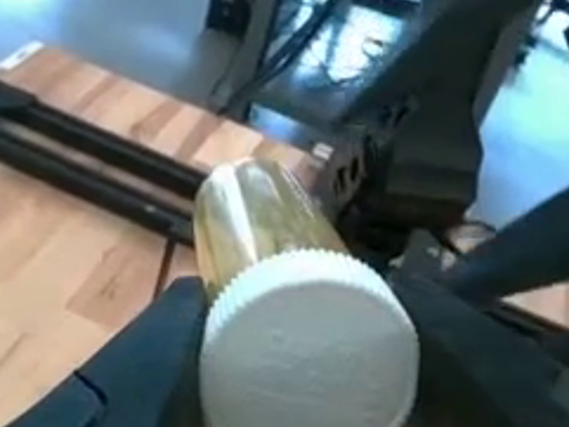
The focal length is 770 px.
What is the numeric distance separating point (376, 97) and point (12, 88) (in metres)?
0.590

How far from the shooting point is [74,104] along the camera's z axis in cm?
72.2

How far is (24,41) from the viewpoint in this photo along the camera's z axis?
7.693ft

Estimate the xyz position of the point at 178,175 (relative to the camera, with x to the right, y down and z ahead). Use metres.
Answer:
(-0.093, -0.033, 0.656)

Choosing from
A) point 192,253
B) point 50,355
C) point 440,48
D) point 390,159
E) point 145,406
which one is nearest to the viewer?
point 145,406

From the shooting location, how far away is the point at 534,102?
9.205ft

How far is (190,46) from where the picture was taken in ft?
8.458

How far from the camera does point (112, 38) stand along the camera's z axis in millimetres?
2487

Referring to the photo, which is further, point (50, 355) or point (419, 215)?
point (50, 355)

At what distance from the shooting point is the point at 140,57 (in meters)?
2.440

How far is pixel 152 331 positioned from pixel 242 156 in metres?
0.648

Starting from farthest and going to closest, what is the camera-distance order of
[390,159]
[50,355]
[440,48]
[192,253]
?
[192,253]
[50,355]
[390,159]
[440,48]

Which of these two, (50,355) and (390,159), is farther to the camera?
(50,355)

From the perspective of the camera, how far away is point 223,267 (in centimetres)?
10.0

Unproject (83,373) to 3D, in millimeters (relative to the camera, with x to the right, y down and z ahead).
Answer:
(-20, 16, 75)

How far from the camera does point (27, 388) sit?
1.574 ft

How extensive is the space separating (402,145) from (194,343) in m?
0.262

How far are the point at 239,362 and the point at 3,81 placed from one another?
26.75 inches

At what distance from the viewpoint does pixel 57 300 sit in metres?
0.539

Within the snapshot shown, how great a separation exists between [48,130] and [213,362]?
2.034 feet

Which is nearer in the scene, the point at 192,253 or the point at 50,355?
the point at 50,355

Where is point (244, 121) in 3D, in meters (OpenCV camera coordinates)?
(-0.122, -0.267, 2.202)

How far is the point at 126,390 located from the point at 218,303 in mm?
21
